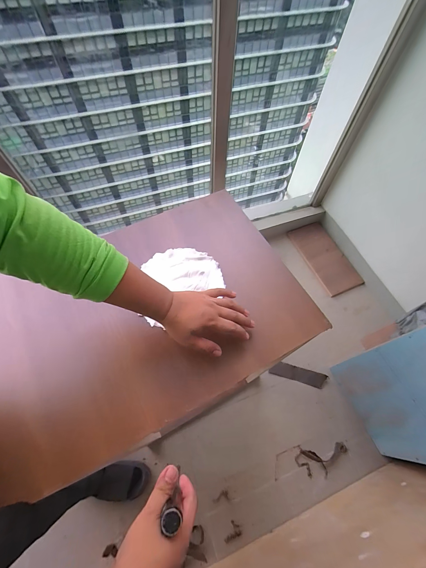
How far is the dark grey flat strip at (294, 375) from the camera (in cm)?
109.3
